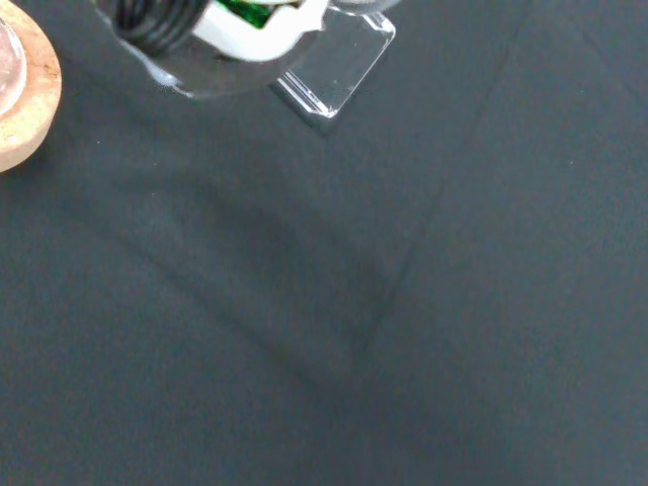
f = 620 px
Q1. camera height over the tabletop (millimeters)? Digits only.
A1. 300

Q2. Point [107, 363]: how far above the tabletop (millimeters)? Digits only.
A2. 0

